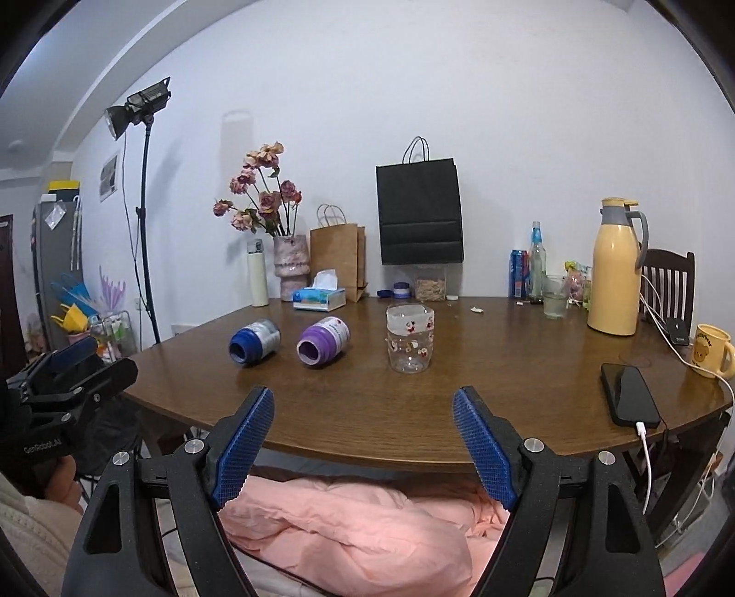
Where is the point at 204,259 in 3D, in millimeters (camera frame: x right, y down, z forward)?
(-762, -248, 1185)

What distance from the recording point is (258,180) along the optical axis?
101.4 centimetres

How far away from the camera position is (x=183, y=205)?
1149 mm

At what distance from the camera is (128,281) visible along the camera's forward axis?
1.413 m

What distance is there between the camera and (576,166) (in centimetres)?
70.5

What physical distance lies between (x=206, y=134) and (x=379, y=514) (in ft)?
5.078

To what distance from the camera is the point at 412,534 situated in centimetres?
20.5

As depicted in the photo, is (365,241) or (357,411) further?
(365,241)

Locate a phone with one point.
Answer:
[630, 395]

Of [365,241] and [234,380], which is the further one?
[365,241]

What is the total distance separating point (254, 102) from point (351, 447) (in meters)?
1.343

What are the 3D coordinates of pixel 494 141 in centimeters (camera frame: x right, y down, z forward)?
(45.5, -58.8, 77.3)

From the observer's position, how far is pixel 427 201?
78.5cm

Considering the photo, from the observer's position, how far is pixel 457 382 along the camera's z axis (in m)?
0.364

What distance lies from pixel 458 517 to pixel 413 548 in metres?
0.099

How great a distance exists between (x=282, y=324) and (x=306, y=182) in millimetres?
594

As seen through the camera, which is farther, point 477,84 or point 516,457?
point 477,84

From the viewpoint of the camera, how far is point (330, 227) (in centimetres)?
95.5
